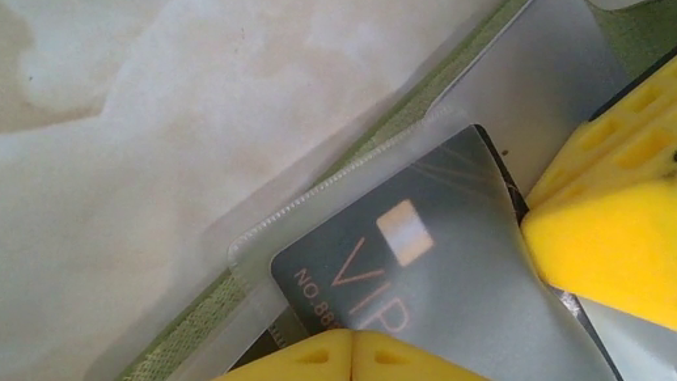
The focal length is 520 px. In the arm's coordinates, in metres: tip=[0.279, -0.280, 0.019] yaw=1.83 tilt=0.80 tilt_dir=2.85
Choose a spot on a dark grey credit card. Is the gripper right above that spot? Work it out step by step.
Dark grey credit card: at (447, 278)
Where the gripper would land: (331, 352)
Gap right in the image ≈ 0.018 m
Gap up in the image ≈ 0.014 m
Image right, in the arm's axes = (cos(yaw), sin(yaw)) = (cos(1.83), sin(1.83)) = (-0.256, 0.967)
Image up, in the arm's axes = (-sin(yaw), cos(yaw)) = (-0.967, -0.256)
Move = gap right * image right + gap up * image up = 0.018 * (-0.256, 0.967) + 0.014 * (-0.967, -0.256) = (-0.018, 0.014) m
New position = tip + move = (0.279, -0.280) + (-0.018, 0.014) = (0.261, -0.266) m
Length of the move = sqrt((-0.018)^2 + 0.014^2) = 0.023 m
Lined up (within 0.02 m)? 0.023 >= 0.02, so no
